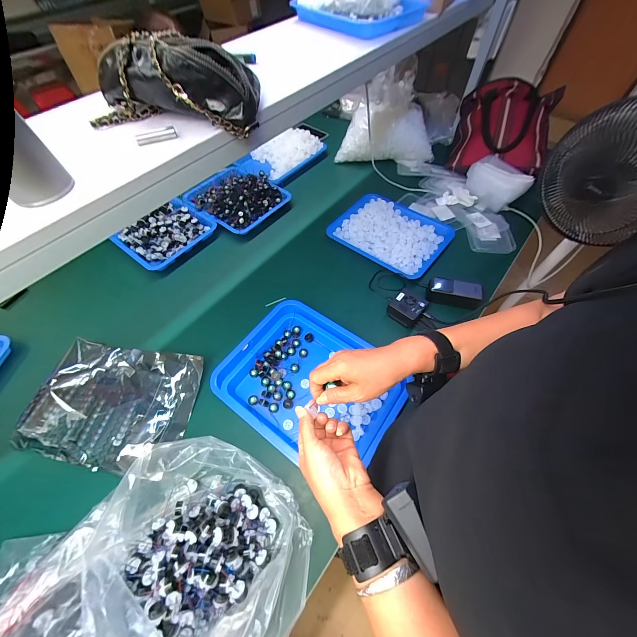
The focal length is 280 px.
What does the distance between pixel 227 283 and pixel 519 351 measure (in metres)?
0.84

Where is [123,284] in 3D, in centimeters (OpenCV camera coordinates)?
(-56.7, -9.8, 80.0)

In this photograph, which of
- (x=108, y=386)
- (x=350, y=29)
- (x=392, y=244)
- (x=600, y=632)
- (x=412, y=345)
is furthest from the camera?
(x=392, y=244)

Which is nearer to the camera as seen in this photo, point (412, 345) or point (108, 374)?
point (412, 345)

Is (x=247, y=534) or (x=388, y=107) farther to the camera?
(x=388, y=107)

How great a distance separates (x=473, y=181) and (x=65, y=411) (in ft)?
4.07

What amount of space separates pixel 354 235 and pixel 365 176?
28.8 centimetres

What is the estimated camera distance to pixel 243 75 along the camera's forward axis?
15.14 inches

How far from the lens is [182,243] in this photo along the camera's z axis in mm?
857

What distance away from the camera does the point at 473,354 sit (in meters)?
0.34

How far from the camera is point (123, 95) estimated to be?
38.9 centimetres

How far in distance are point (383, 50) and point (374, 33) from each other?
0.03m

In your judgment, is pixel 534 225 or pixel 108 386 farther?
pixel 534 225

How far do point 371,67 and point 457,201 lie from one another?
49.7cm

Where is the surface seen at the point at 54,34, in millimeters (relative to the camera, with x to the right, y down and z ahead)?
(-1563, -1685, 1630)

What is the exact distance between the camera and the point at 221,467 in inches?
20.82

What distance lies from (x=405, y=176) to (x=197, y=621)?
3.880 feet

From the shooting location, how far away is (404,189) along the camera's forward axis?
951mm

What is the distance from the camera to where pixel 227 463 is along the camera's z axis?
533mm

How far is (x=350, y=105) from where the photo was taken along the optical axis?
108.1 centimetres

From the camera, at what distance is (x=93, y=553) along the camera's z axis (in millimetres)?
424

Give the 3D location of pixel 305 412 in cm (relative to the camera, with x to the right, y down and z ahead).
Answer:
(-1.7, 12.2, 35.6)

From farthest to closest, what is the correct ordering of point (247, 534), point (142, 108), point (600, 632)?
point (247, 534) > point (142, 108) > point (600, 632)
